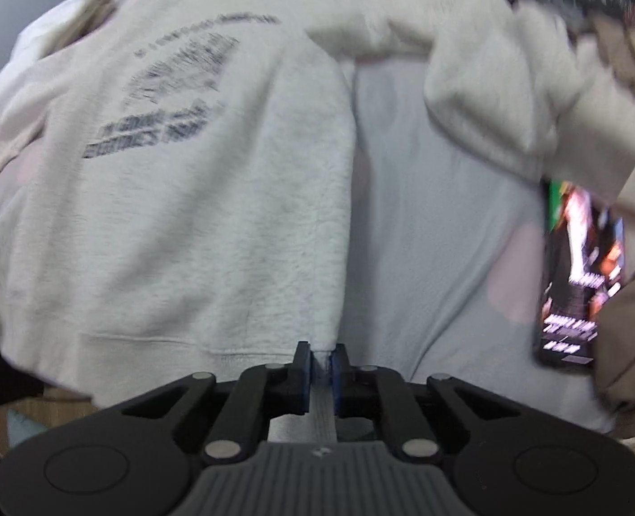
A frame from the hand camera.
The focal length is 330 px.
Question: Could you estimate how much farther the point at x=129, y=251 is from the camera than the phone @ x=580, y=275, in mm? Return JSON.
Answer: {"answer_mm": 65}

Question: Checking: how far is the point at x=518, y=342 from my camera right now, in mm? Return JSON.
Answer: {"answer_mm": 187}

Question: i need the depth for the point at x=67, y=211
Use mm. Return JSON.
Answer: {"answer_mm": 290}

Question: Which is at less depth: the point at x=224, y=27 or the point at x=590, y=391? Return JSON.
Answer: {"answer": "point at x=590, y=391"}

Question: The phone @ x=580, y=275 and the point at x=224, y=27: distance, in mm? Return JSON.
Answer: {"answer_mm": 444}

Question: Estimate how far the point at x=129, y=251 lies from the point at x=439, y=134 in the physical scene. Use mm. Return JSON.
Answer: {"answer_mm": 264}

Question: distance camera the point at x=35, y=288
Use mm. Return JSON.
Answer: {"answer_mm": 269}

